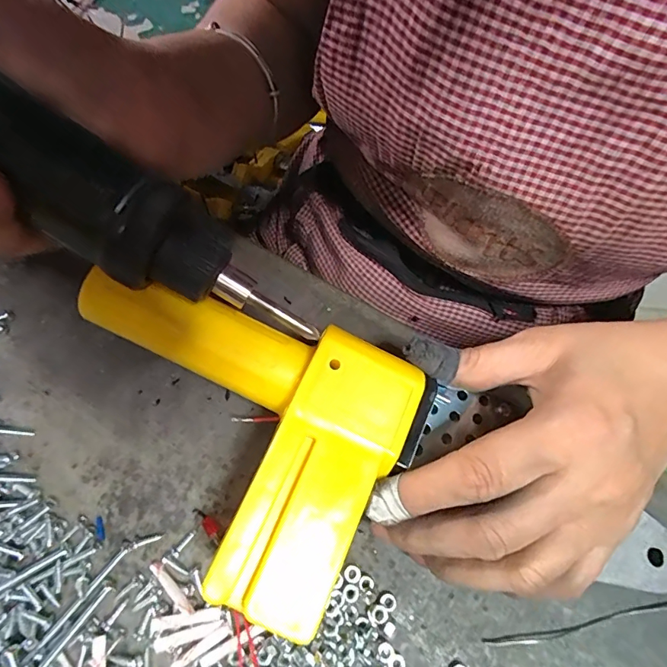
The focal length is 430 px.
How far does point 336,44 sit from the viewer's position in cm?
21.0

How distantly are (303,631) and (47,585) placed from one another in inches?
4.91

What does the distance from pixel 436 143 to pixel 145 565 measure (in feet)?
0.79

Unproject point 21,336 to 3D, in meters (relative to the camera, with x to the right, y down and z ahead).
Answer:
(-0.170, 0.001, 0.236)

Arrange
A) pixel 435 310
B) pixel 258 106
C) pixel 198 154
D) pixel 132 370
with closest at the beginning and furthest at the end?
pixel 198 154, pixel 132 370, pixel 258 106, pixel 435 310

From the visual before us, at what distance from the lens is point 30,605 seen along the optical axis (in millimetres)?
186

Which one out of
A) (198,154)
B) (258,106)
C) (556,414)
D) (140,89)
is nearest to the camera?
(556,414)

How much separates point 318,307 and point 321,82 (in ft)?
0.40

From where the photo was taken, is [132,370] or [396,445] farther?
[132,370]

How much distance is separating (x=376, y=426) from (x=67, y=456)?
6.16 inches

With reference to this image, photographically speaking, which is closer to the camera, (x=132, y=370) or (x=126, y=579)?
(x=126, y=579)

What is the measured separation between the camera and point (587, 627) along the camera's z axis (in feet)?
0.62

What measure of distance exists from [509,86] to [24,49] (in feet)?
0.61

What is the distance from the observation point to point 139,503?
20.6 centimetres

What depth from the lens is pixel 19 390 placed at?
0.23 meters

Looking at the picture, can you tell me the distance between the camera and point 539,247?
240 mm

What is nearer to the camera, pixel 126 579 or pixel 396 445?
pixel 396 445

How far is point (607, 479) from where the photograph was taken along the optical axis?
149mm

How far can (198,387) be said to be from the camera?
0.23 meters

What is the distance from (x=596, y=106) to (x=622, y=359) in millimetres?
106

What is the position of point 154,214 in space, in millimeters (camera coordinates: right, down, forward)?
(-60, -40, 145)

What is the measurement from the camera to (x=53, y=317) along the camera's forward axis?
0.791ft

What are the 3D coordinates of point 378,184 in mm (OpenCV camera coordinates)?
(32, -105, 306)
